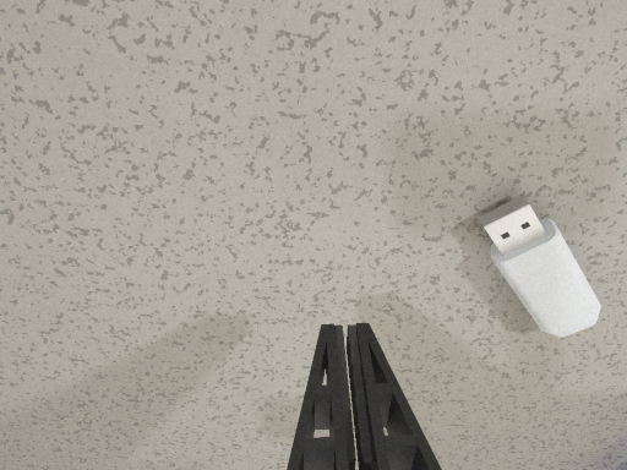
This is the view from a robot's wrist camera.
Sideways distance, fingertips to the plug? I need it in cm. Round it. Number only. Count right as positive.

5

Is the closest approach of the TCP's axis to point (x=360, y=186) within 4 cm? Reply YES or NO.

YES

Operator question: is point (x=576, y=405) to the gripper's left in this view? Reply YES or NO.

NO

Determine how far the end effector tips are from point (x=136, y=435). I need it in cm. Round it. Number only.

12

